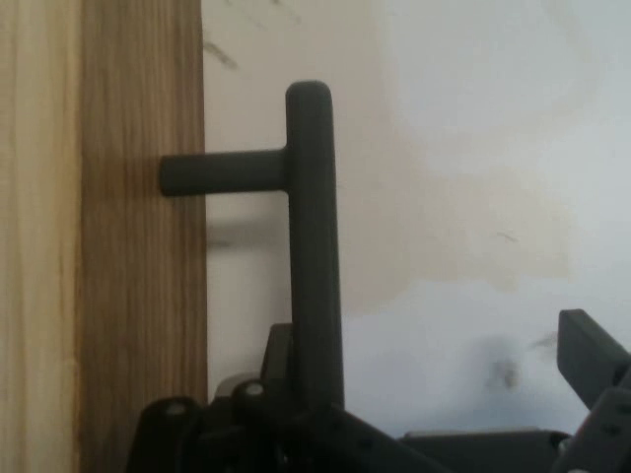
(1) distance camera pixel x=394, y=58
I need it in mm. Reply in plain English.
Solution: From the look of it, pixel x=394, y=58 is 256 millimetres from the camera.
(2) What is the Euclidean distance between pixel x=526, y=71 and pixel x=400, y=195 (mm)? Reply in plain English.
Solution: Pixel x=400, y=195 lies at a distance from pixel x=526, y=71 of about 73 millimetres.
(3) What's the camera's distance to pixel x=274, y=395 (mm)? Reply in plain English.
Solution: The camera sees pixel x=274, y=395 at a depth of 122 millimetres.
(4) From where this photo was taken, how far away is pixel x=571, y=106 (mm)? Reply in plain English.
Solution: Looking through the camera, pixel x=571, y=106 is about 246 millimetres away.
